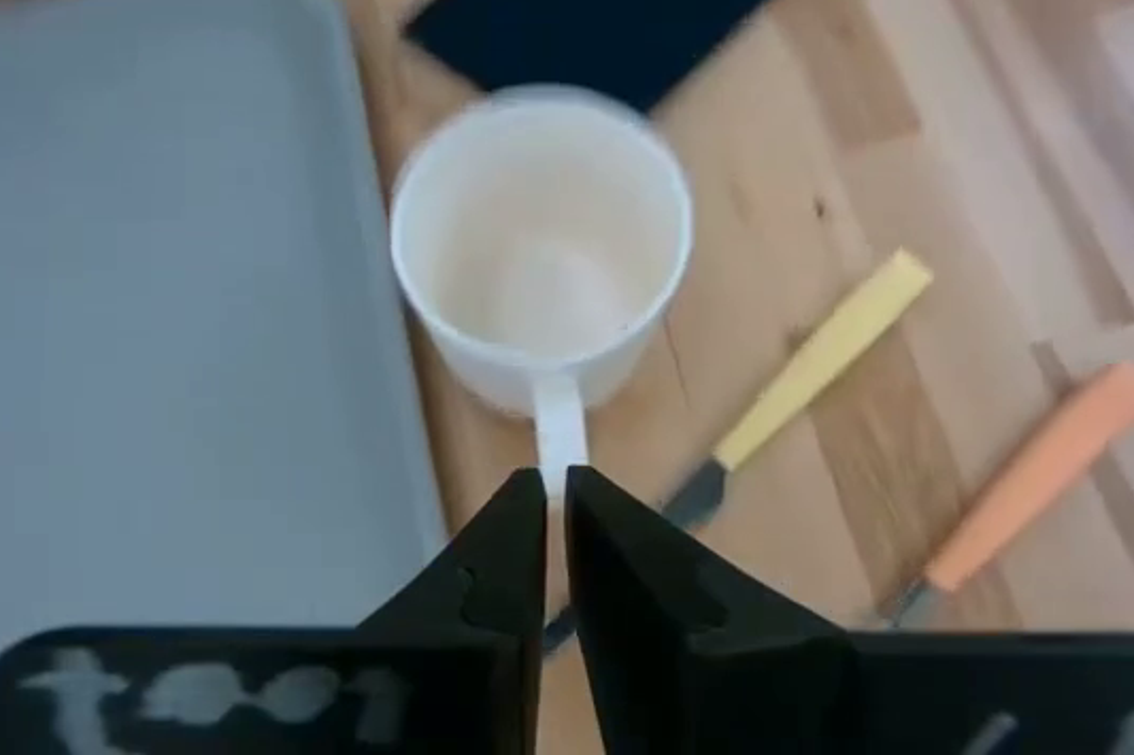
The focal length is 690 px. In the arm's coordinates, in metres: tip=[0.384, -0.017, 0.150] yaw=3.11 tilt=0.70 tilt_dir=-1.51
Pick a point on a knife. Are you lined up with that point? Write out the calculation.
Knife: at (866, 311)
Spot straight below the gripper: (558, 571)
Offset right in the image ≈ 0.117 m
Offset up in the image ≈ 0.091 m
Image right, in the arm's axes = (cos(yaw), sin(yaw)) = (cos(3.11), sin(3.11)) = (-1.000, 0.032)
Image up, in the arm's axes = (-sin(yaw), cos(yaw)) = (-0.032, -1.000)
Move = offset right * image right + offset up * image up = 0.117 * (-1.000, 0.032) + 0.091 * (-0.032, -1.000) = (-0.120, -0.087) m
New position = tip + move = (0.384, -0.017) + (-0.120, -0.087) = (0.264, -0.104) m
Distance to move = sqrt((-0.120)^2 + (-0.087)^2) = 0.148 m
Lined up (within 0.02 m)? 0.148 >= 0.02, so no
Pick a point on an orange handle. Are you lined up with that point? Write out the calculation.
Orange handle: at (1109, 405)
Spot straight below the gripper: (558, 571)
Offset right in the image ≈ 0.193 m
Offset up in the image ≈ 0.053 m
Image right, in the arm's axes = (cos(yaw), sin(yaw)) = (cos(3.11), sin(3.11)) = (-1.000, 0.032)
Image up, in the arm's axes = (-sin(yaw), cos(yaw)) = (-0.032, -1.000)
Move = offset right * image right + offset up * image up = 0.193 * (-1.000, 0.032) + 0.053 * (-0.032, -1.000) = (-0.195, -0.047) m
New position = tip + move = (0.384, -0.017) + (-0.195, -0.047) = (0.189, -0.064) m
Distance to move = sqrt((-0.195)^2 + (-0.047)^2) = 0.201 m
Lined up (within 0.02 m)? 0.201 >= 0.02, so no
